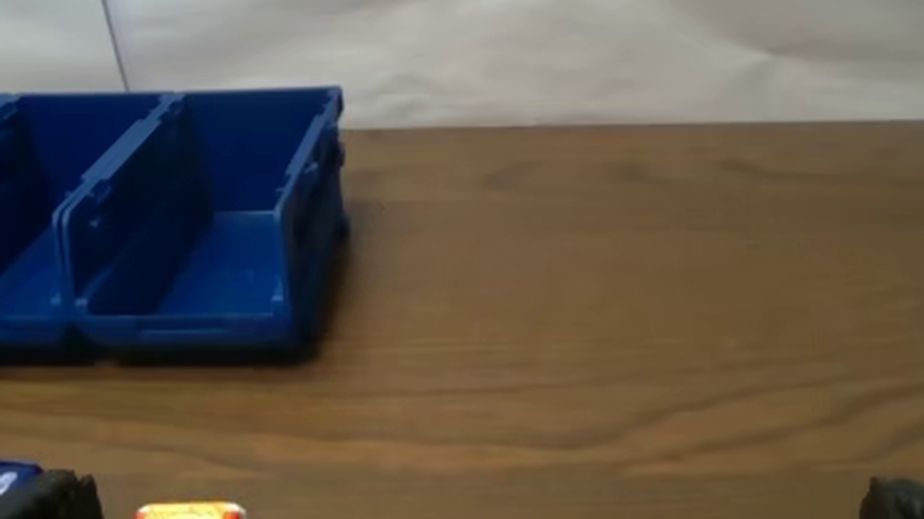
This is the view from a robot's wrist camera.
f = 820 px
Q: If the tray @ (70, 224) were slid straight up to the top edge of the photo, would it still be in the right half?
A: No
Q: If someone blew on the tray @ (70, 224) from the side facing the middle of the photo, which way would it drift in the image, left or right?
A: Left
